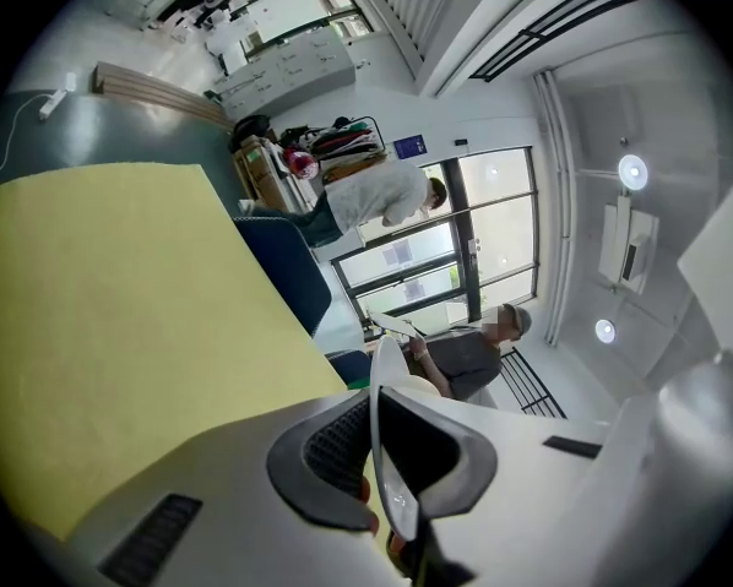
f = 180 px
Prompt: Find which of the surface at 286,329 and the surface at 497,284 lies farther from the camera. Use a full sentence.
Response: From the camera's viewpoint, the farther of the surface at 286,329 and the surface at 497,284 is the surface at 497,284.

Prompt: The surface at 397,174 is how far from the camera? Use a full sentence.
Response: From where the picture was taken, the surface at 397,174 is about 1.08 metres away.

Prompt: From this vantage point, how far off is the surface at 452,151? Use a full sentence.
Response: The depth of the surface at 452,151 is 2.35 metres.

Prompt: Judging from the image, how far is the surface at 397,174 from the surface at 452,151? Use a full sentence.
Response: The distance from the surface at 397,174 to the surface at 452,151 is 2.27 metres.

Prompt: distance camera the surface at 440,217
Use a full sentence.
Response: Relative to the camera, the surface at 440,217 sits at a depth of 3.10 metres.

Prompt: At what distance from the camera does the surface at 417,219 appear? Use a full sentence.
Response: The distance between the lens and the surface at 417,219 is 3.14 metres.

